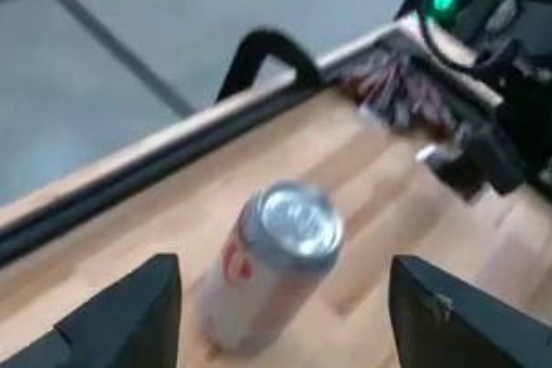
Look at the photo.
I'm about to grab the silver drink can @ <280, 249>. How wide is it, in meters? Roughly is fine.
Approximately 0.06 m
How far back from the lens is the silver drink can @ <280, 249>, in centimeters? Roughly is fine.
Approximately 34 cm
